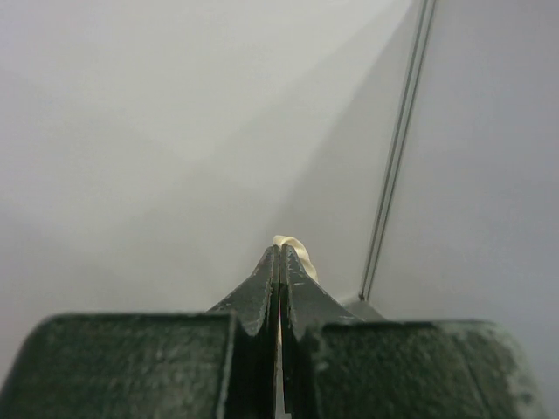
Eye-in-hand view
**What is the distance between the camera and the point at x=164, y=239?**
approx. 0.689 m

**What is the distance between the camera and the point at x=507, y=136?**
approx. 0.713 m

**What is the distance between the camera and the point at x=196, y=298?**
approx. 0.792 m

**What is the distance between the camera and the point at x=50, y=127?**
approx. 0.510 m

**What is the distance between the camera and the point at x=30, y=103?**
approx. 0.485 m

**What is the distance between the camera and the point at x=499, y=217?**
approx. 0.755 m

